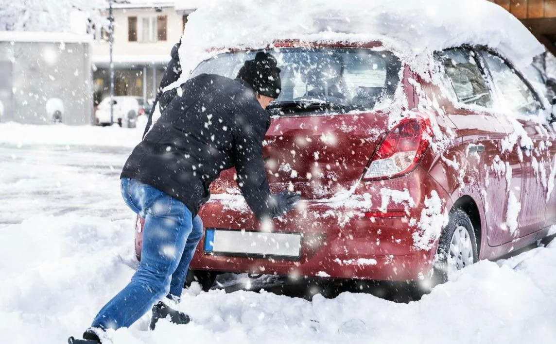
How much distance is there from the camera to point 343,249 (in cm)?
351

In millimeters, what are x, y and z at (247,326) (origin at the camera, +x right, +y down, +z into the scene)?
(-160, 806, 3539)

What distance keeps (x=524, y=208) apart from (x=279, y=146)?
217 cm

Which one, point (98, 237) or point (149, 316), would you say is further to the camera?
point (98, 237)

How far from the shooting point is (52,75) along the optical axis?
31.5 m

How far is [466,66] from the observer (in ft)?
15.0

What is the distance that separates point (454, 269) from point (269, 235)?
3.57ft

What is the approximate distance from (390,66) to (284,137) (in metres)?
0.72

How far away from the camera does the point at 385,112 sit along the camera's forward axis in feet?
11.7

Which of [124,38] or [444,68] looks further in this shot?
[124,38]

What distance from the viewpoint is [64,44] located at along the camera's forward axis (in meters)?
31.5

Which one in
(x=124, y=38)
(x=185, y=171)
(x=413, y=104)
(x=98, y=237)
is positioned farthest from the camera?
(x=124, y=38)

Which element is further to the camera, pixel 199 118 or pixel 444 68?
pixel 444 68

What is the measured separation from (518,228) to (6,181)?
8568 millimetres

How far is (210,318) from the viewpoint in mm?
3641

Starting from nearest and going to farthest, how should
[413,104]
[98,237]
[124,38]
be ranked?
[413,104]
[98,237]
[124,38]

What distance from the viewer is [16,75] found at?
1236 inches

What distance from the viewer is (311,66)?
3.90 meters

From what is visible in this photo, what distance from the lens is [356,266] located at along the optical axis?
3523mm

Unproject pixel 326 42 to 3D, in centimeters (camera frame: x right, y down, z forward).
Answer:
(28, -73, 384)

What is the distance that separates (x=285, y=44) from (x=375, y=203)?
112 cm

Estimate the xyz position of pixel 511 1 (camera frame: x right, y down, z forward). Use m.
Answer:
(5.09, -3.73, 14.84)

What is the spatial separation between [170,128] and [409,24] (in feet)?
5.19
